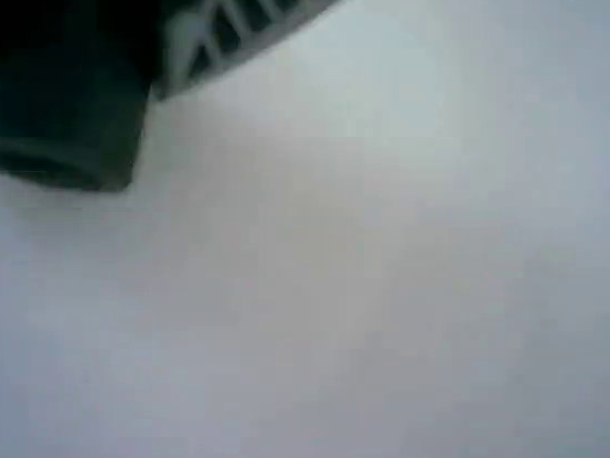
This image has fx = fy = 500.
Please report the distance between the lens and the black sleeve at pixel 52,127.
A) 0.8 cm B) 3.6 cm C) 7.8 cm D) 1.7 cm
C) 7.8 cm
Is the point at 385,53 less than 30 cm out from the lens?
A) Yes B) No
A) Yes
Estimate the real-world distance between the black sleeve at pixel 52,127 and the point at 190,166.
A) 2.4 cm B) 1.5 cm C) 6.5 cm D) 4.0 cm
C) 6.5 cm
